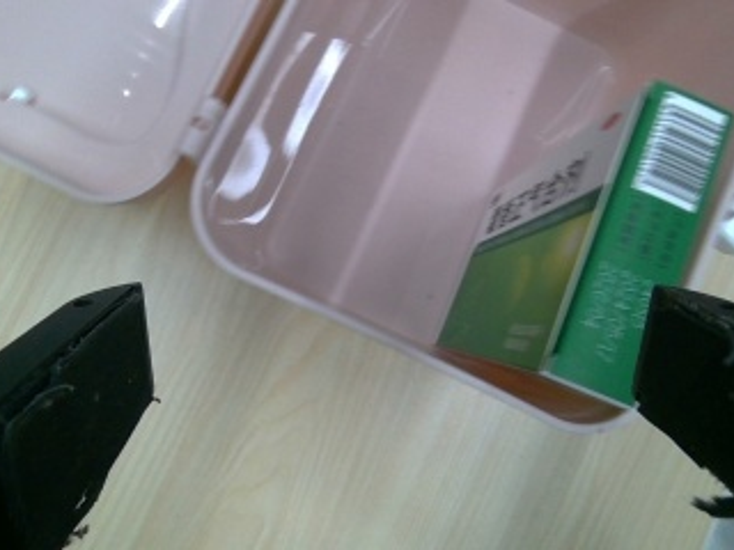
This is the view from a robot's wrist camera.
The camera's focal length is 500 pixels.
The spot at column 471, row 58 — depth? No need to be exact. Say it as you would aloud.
twenty-nine centimetres

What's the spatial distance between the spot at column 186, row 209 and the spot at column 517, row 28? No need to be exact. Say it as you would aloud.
twenty-two centimetres

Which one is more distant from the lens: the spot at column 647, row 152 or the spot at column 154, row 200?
the spot at column 154, row 200

